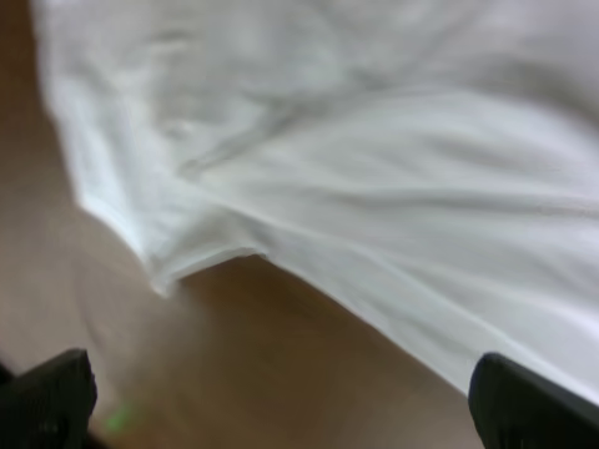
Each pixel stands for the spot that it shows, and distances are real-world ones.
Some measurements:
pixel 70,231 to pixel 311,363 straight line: 221 mm.
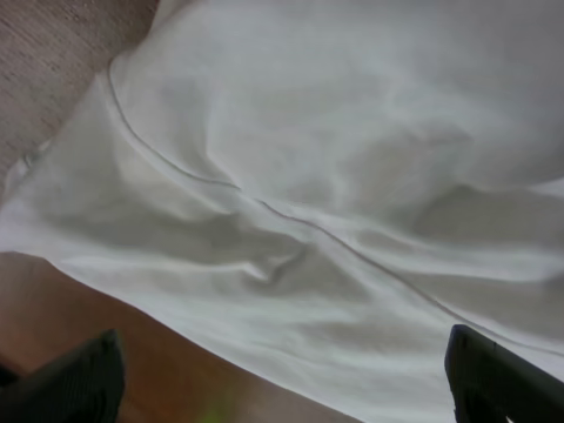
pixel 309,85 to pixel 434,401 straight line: 144 mm.
